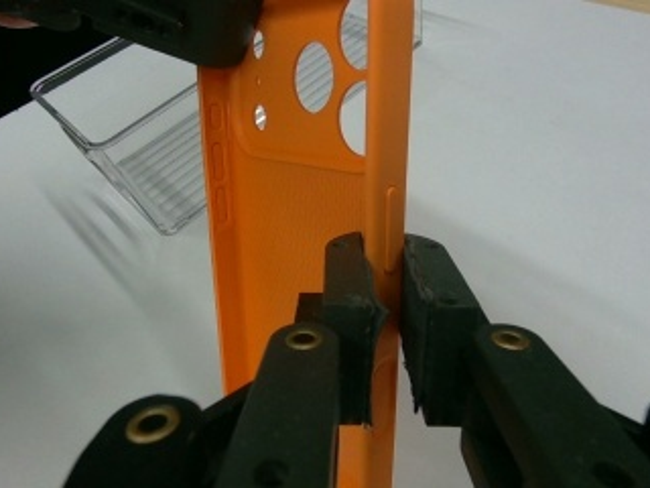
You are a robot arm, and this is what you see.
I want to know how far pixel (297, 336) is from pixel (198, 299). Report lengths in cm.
Estimated: 18.5cm.
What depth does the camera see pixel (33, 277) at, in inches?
That's 10.7in.
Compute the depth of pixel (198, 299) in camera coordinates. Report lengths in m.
The camera is 0.241m from pixel (198, 299).
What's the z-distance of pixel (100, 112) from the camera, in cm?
That's 36.9cm.
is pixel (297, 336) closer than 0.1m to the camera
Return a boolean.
True
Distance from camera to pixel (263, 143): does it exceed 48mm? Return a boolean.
True
